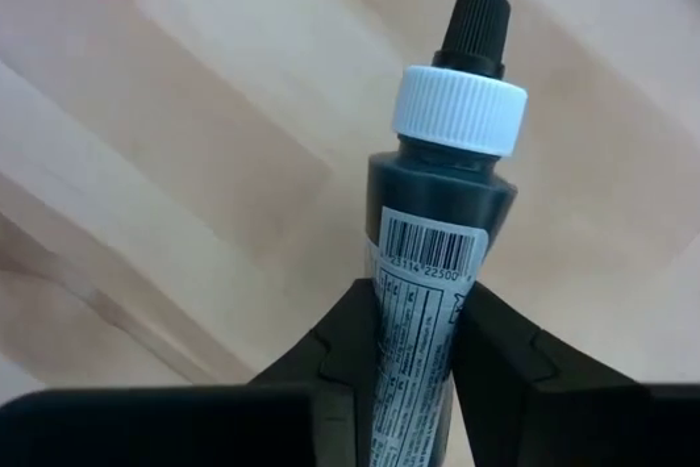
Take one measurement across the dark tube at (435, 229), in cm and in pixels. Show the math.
Physical size ≈ 2.8 cm
Endpoints: (366, 222), (495, 236)
Size in the image = √((495 - 366)² + (236 - 222)²) = 130 px
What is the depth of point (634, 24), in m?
0.143
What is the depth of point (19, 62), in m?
0.150
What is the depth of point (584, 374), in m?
0.061
